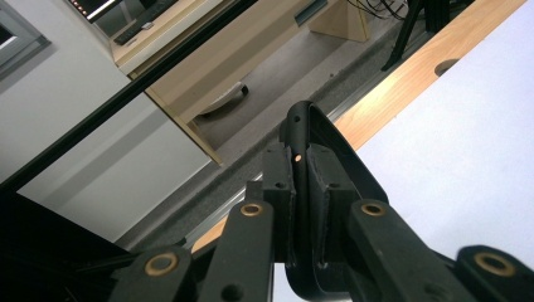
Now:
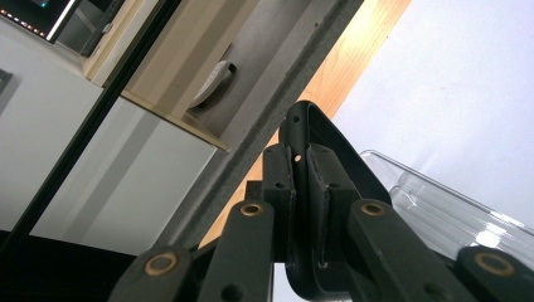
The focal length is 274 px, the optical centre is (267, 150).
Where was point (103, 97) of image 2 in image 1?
[132, 86]
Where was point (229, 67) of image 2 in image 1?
[243, 88]
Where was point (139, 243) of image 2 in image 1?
[108, 230]
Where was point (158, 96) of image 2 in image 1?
[173, 97]
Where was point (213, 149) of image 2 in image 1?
[208, 159]
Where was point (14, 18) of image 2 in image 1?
out of view
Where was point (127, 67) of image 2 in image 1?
[161, 67]
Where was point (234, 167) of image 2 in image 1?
[223, 182]
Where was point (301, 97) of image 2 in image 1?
hidden
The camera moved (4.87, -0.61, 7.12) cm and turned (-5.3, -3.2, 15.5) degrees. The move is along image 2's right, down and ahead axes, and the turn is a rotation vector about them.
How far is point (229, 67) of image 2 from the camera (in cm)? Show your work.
Match in image 1: (243, 88)
Lens distortion: small
Corrected for the turn = (243, 88) rotated by (5.3, 3.2, -15.5) degrees = (238, 68)
Parallax in x = 238 - 229 = 9 px, too small to triangulate
Depth ≈ 182.2 cm
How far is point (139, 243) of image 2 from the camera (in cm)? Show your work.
Match in image 1: (108, 230)
Lens distortion: small
Corrected for the turn = (108, 230) rotated by (5.3, 3.2, -15.5) degrees = (154, 237)
Parallax in x = 154 - 139 = 15 px
Pixels from centre = 154 - 267 = -113 px
Depth = (focal length × move right - pixels from centre × move ahead) / parallax = (274 × 4.87 - (-113) × 7.12) / 15 = (1334.38 - (-804.56)) / 15 = 2138.94 / 15 = 142.6 cm
